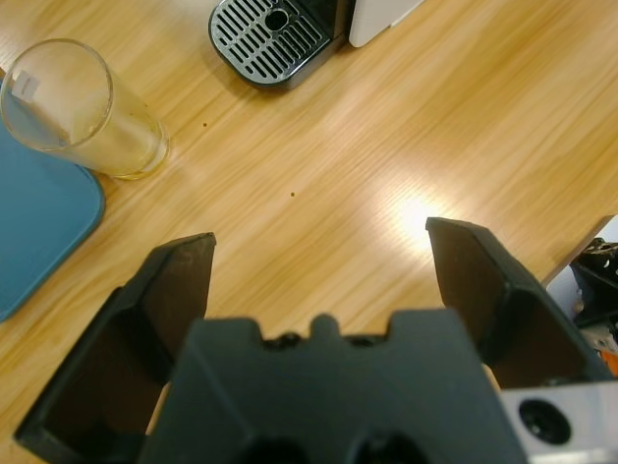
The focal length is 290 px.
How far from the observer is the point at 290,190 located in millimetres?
265

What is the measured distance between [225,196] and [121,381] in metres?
0.207

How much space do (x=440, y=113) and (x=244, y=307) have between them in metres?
0.250

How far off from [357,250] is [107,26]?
0.301m

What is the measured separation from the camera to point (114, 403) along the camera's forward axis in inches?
2.67

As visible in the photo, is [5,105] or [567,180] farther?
[567,180]

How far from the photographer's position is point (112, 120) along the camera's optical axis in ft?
0.619

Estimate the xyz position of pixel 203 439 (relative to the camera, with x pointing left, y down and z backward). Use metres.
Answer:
(0.015, 0.030, -0.041)

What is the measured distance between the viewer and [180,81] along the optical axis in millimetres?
269

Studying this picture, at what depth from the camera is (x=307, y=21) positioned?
248mm

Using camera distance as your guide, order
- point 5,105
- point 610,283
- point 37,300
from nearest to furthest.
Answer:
point 5,105, point 610,283, point 37,300

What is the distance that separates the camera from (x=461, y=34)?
0.275 meters

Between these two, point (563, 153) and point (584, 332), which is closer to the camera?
point (584, 332)

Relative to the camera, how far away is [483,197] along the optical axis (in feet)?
0.873

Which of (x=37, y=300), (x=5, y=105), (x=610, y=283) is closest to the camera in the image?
(x=5, y=105)

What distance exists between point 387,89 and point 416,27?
0.065 m

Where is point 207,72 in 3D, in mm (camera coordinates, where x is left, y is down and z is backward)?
(90, -141, -270)

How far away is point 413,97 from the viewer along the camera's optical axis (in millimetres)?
271

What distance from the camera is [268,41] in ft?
0.815

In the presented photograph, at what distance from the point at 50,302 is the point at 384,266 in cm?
29.9

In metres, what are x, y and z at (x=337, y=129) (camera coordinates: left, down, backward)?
(-0.026, -0.092, -0.268)

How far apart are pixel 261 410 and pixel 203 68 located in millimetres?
297

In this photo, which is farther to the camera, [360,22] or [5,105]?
[360,22]
